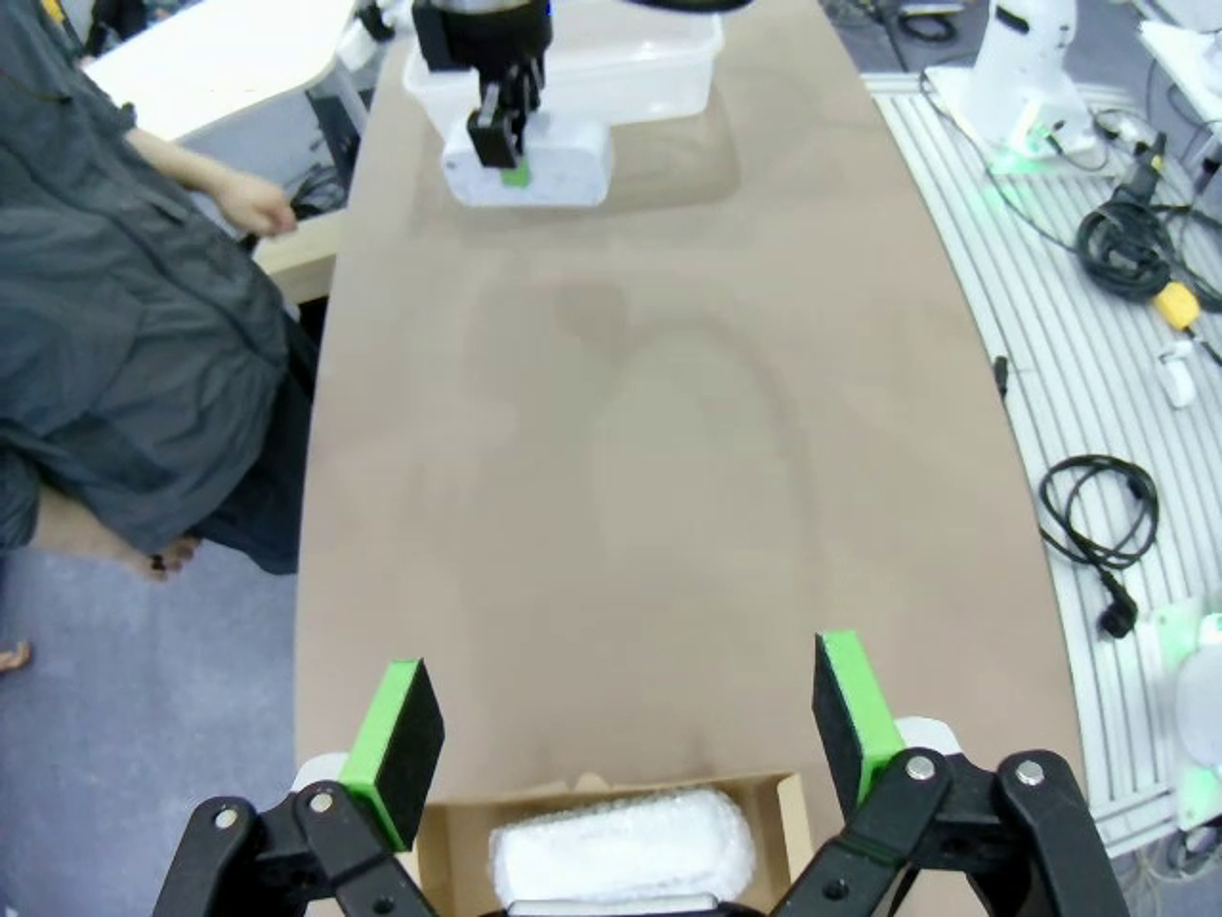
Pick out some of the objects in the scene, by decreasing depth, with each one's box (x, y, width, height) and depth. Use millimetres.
1. white table: [86, 0, 279, 141]; 912 mm
2. coiled black cable: [1075, 201, 99, 101]; 699 mm
3. coiled black cable: [1037, 455, 124, 183]; 534 mm
4. brown cardboard box: [403, 774, 410, 143]; 435 mm
5. white bubble wrap package: [491, 789, 265, 118]; 348 mm

